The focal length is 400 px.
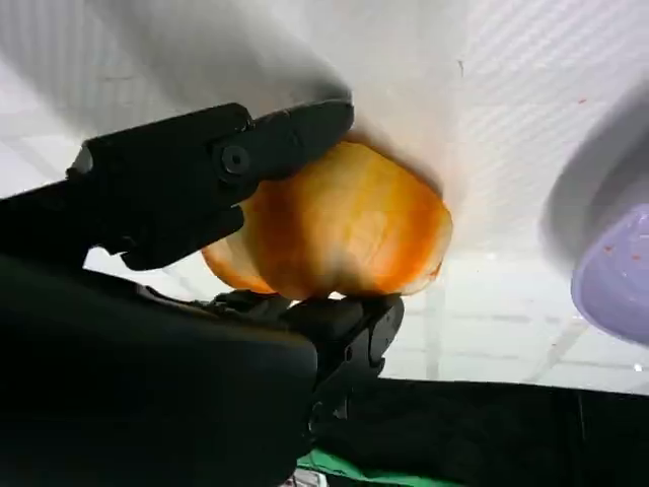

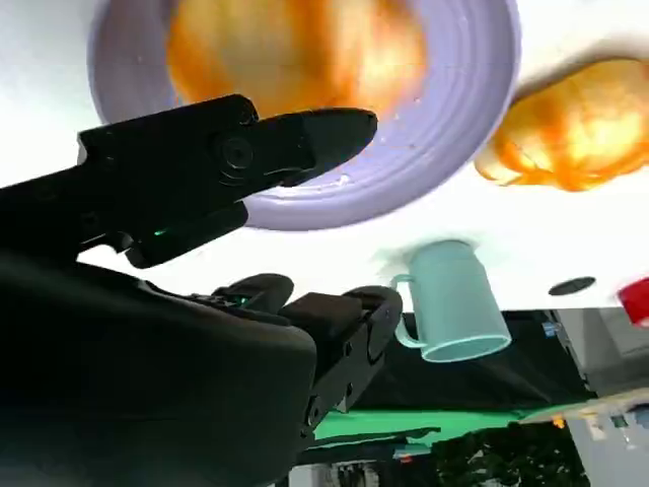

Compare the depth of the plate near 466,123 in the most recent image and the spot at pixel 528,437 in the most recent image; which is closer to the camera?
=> The plate near 466,123 in the most recent image.
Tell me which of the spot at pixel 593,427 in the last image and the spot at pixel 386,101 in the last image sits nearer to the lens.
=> Looks like the spot at pixel 386,101 in the last image.
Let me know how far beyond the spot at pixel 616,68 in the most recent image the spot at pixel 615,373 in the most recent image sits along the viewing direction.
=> Around 59.2 in deeper.
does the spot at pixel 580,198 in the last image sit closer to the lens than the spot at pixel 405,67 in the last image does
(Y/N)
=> N
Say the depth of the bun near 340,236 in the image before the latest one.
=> I'd estimate 4.8 in.
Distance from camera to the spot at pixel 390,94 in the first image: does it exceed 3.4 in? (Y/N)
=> Y
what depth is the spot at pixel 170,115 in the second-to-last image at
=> Roughly 5.7 in from the viewpoint.
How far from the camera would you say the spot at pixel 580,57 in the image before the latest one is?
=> Maybe 3.9 in.
